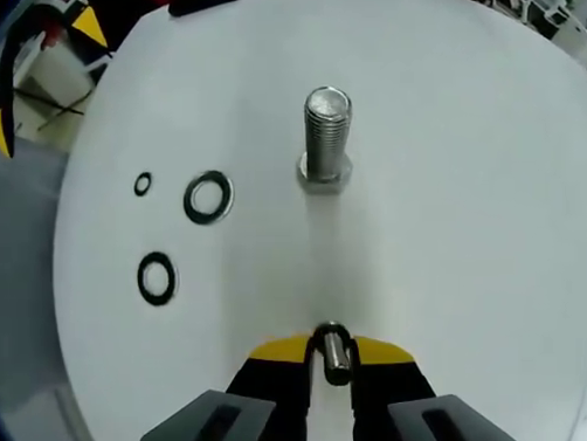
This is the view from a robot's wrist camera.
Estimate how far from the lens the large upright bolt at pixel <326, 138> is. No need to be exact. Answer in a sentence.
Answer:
The large upright bolt at pixel <326, 138> sits 10 centimeters from the camera.
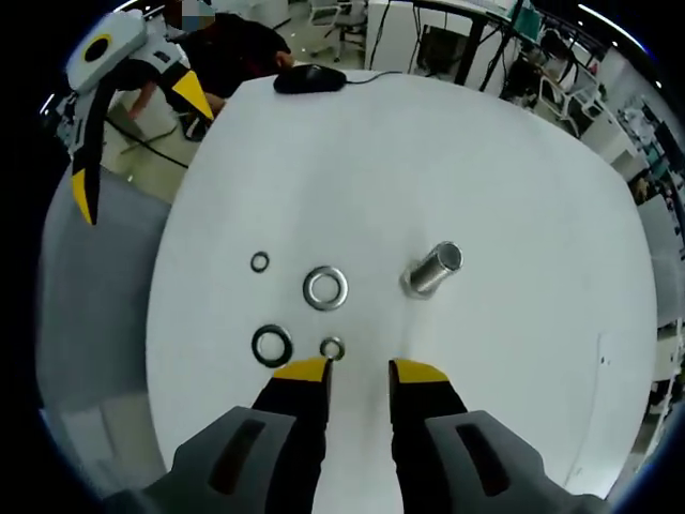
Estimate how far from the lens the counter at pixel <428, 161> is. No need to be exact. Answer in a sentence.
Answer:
The counter at pixel <428, 161> sits 22 centimeters from the camera.
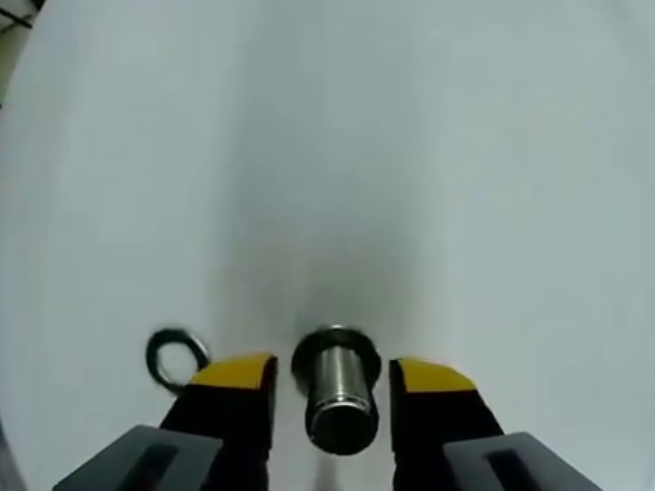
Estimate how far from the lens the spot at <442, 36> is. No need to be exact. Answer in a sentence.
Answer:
The spot at <442, 36> sits 14 centimeters from the camera.
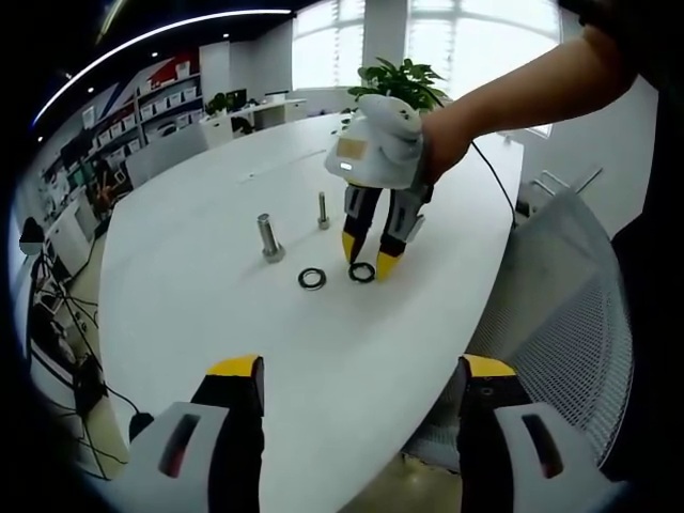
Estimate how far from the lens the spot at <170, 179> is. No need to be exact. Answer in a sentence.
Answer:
The spot at <170, 179> sits 59 centimeters from the camera.
